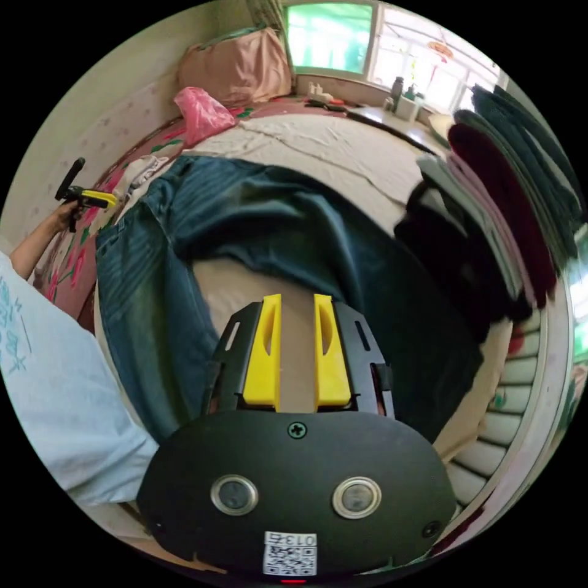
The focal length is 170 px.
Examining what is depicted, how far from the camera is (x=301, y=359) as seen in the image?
0.258 metres

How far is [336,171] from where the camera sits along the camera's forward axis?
0.394 meters

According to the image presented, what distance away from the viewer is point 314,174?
387mm

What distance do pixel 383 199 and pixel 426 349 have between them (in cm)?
36.1

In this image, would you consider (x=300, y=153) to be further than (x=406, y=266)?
Yes

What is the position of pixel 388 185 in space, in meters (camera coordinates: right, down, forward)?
(0.264, -0.304, 0.382)

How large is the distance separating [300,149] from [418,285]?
1.670 feet

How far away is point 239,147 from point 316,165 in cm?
28.2

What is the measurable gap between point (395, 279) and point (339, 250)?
12.3 cm

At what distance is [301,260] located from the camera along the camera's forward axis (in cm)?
30.4

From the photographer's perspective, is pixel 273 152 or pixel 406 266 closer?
pixel 406 266

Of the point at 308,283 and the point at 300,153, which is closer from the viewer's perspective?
the point at 308,283

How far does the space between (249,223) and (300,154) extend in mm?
312

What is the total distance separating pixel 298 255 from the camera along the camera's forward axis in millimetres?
307

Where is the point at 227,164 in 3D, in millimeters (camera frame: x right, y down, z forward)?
(-191, -371, 392)

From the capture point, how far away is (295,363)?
0.839 feet

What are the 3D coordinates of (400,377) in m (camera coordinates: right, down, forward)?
(0.184, 0.144, 0.242)

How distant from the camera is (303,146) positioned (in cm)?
43.4

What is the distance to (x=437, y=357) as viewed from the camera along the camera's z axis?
24.8 cm

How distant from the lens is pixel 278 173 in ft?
1.203

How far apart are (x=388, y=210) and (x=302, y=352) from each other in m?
0.380
